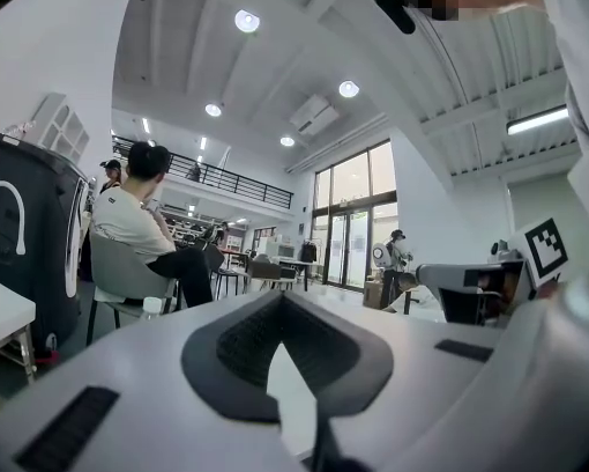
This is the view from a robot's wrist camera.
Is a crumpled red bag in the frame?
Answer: no
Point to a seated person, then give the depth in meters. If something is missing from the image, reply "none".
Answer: 143,227, 0.54 m
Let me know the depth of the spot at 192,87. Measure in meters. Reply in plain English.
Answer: The distance from the camera to the spot at 192,87 is 3.48 m.
